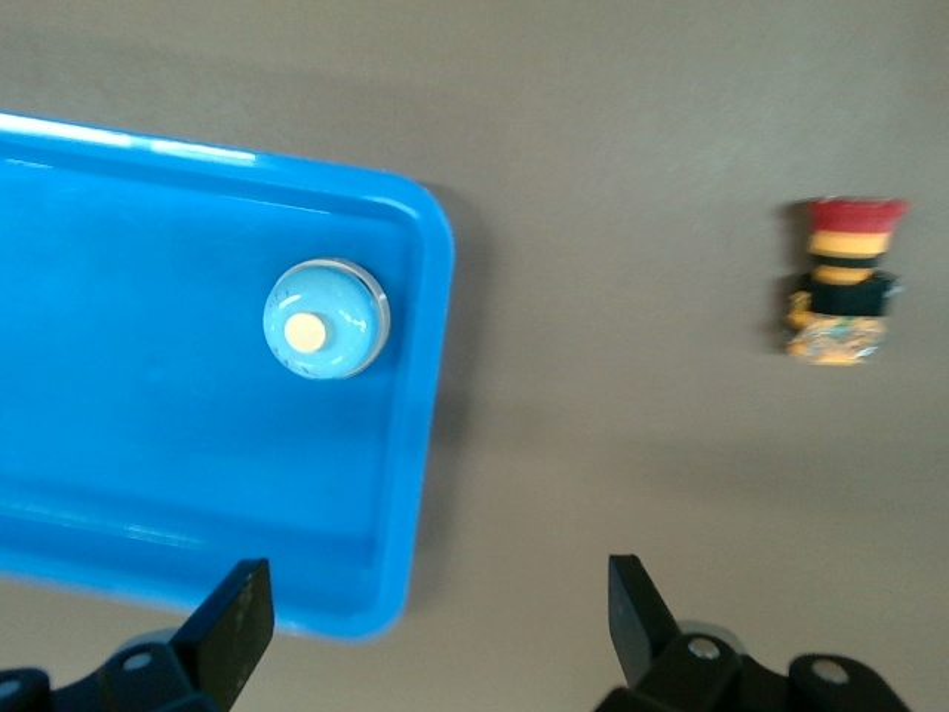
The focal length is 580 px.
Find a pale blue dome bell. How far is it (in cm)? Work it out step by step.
Position in the image: (328, 307)
Opposite edges: (264, 318), (389, 318)
Size in pixels = 389 - 264 = 125 px
Real size ≈ 6.1 cm
Distance = focal length · real size / size in pixels = 580 · 6.1 / 125 = 28.3 cm
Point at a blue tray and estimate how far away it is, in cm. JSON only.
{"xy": [169, 456], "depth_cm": 34.4}
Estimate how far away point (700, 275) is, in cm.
29.5
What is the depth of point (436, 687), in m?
0.373
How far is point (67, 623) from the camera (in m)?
0.384
